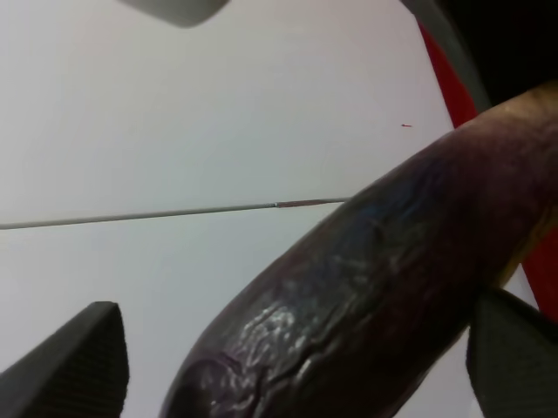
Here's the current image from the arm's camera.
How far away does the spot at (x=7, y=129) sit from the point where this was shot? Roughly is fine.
Its depth is about 0.38 m.
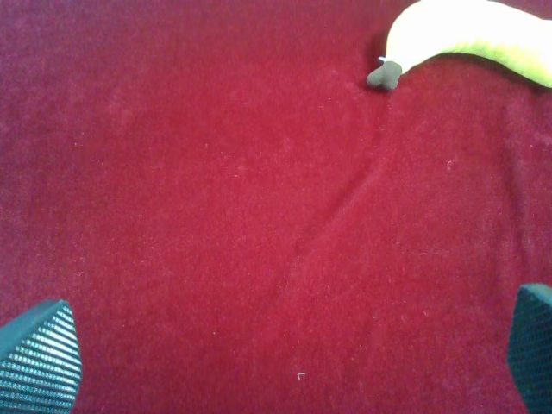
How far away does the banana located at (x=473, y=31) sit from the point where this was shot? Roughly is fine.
Its depth is about 0.49 m.
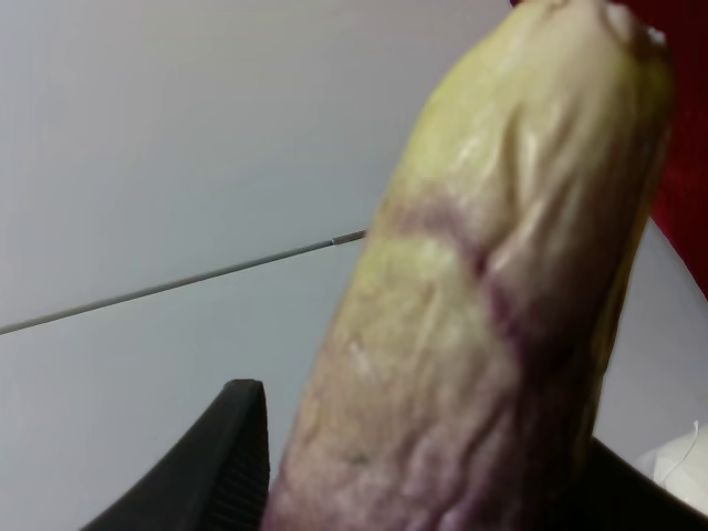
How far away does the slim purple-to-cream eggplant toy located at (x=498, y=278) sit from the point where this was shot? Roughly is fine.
Its depth is about 0.08 m.
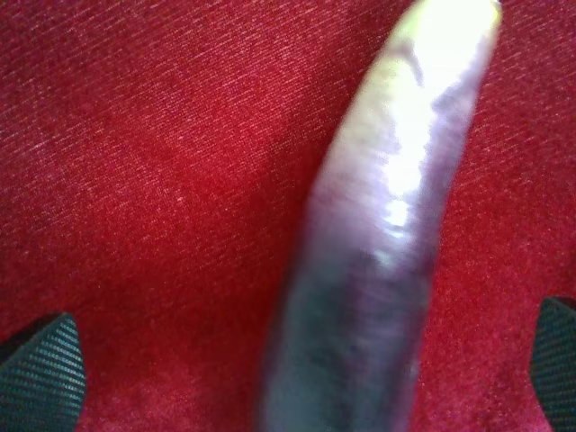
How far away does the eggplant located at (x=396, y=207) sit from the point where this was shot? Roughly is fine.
Its depth is about 0.16 m.
